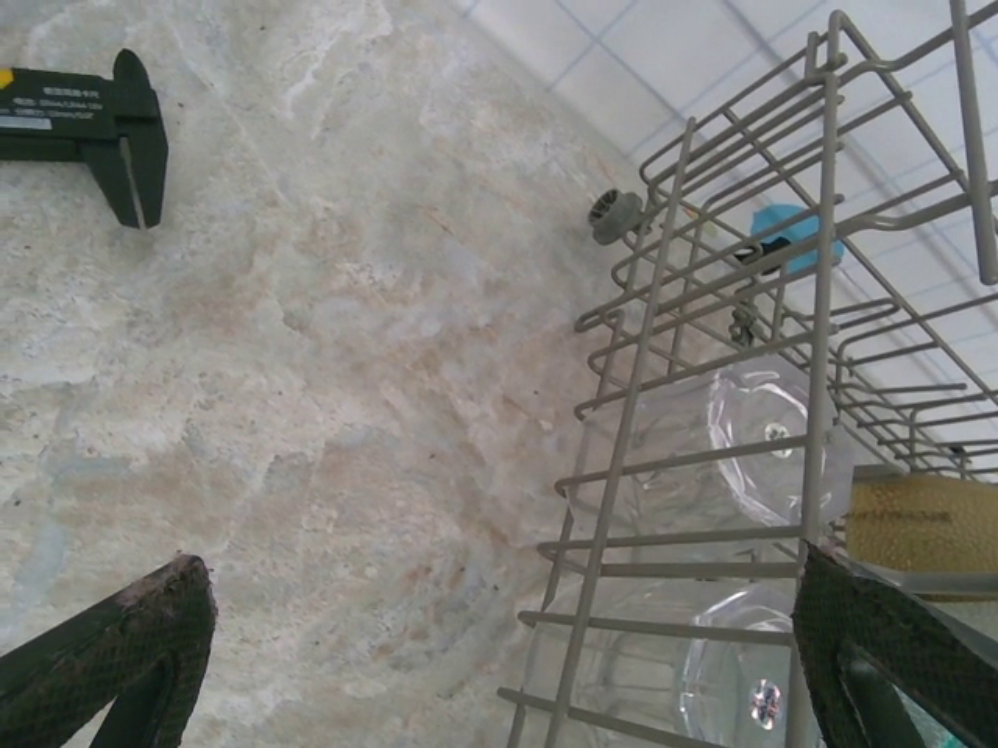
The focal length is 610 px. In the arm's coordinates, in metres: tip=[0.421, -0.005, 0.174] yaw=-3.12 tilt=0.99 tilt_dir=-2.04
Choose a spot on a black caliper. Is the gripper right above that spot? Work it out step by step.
Black caliper: at (84, 133)
Spot straight below the gripper: (240, 595)
Gap right in the picture ≈ -0.081 m
Gap up in the picture ≈ 0.158 m
Picture right, in the arm's axes = (cos(yaw), sin(yaw)) = (cos(-3.12), sin(-3.12)) = (-1.000, -0.022)
Picture up, in the arm's axes = (-sin(yaw), cos(yaw)) = (0.022, -1.000)
Move = gap right × picture right + gap up × picture up = -0.081 × (-1.000, -0.022) + 0.158 × (0.022, -1.000) = (0.084, -0.156) m
Goal = tip + move = (0.421, -0.005) + (0.084, -0.156) = (0.505, -0.161) m
Distance to move = √(0.084² + (-0.156)²) = 0.177 m
Lined up (within 0.02 m)? 0.177 ≥ 0.02, so no
